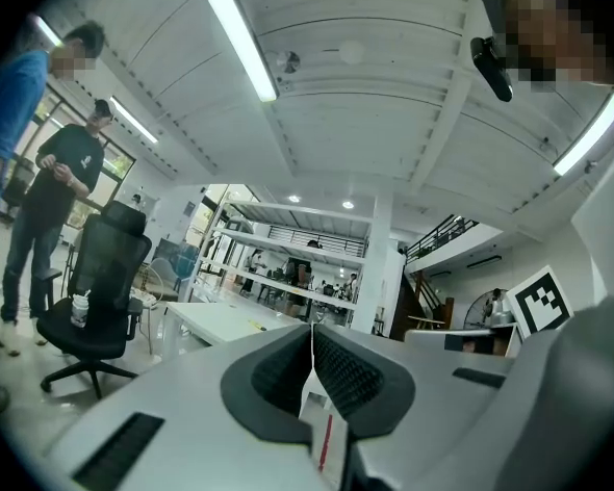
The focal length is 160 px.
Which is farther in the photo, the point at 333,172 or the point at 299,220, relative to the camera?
the point at 333,172

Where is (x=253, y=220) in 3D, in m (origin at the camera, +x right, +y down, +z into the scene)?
(-0.942, -0.449, 2.687)

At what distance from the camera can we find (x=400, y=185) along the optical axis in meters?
2.187

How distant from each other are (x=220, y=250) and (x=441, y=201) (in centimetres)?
820.4

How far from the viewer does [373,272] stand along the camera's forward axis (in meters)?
1.817

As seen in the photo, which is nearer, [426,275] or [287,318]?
[287,318]

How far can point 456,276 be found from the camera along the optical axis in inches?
160.45

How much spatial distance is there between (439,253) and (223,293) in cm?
573.9

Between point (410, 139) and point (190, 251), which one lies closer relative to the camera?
point (410, 139)

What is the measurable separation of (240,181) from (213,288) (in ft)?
7.412

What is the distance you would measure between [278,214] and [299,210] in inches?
19.51

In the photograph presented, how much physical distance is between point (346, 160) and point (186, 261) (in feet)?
16.986

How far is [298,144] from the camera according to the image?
2.167 metres

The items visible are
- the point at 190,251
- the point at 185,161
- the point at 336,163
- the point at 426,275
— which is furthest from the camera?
the point at 426,275

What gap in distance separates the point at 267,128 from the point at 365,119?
123.1 centimetres

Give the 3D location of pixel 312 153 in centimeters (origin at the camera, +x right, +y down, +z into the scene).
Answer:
(8.2, -145.3, 228.1)

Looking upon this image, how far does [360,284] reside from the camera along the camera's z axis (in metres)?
1.813

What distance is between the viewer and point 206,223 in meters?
5.782

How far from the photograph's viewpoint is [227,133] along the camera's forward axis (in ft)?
7.213

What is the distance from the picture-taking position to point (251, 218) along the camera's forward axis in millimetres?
2657

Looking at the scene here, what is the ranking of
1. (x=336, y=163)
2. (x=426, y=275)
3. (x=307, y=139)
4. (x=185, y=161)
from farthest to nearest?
1. (x=426, y=275)
2. (x=185, y=161)
3. (x=336, y=163)
4. (x=307, y=139)

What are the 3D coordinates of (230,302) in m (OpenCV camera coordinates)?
(-0.911, 0.671, 1.719)

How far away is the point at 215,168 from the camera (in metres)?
3.269
